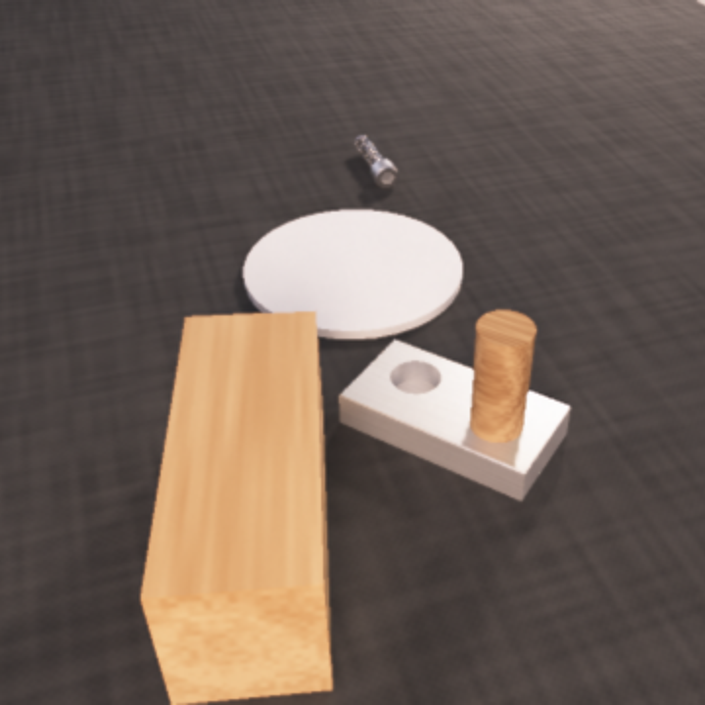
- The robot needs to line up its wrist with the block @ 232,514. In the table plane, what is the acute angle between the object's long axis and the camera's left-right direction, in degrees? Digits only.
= 87
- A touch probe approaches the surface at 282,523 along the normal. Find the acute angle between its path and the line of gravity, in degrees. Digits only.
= 0
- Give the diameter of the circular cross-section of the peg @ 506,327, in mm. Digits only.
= 18
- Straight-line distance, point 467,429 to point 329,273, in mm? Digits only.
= 115
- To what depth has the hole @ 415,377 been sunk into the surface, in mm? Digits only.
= 9
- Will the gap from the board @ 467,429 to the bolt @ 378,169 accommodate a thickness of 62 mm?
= Yes.
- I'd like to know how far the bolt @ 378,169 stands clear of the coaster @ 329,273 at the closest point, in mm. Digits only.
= 26
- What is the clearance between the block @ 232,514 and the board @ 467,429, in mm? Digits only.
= 6
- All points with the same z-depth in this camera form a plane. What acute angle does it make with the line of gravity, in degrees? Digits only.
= 39
